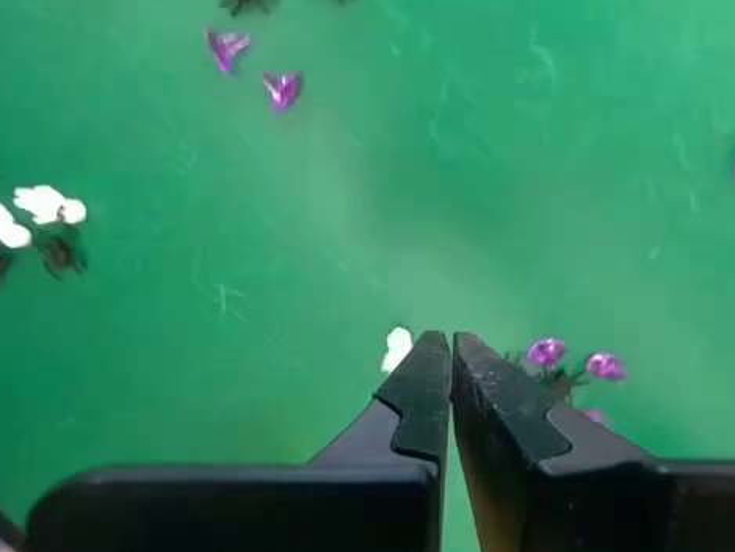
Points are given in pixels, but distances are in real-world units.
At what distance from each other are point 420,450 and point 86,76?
12.19 inches

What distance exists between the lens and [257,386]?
32.2 cm

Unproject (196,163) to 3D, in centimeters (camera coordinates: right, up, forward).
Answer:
(-9.5, 6.3, 29.5)

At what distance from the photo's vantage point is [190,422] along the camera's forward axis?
33.4cm

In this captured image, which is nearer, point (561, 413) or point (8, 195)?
point (561, 413)

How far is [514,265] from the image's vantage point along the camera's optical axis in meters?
0.286

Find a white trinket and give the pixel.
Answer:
(400, 347)

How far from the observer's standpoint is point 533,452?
0.059m

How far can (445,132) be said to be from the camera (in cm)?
27.3

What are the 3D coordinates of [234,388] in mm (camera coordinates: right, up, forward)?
(-82, -70, 324)

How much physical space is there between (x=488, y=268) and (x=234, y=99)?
0.553 feet

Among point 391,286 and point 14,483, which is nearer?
point 391,286

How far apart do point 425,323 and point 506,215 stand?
78mm

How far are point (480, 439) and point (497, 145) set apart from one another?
0.726ft

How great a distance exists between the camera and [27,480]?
1.179 feet

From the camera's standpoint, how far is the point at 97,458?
0.349 meters

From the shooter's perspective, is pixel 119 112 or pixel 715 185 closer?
pixel 715 185

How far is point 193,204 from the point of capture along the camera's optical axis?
11.83 inches
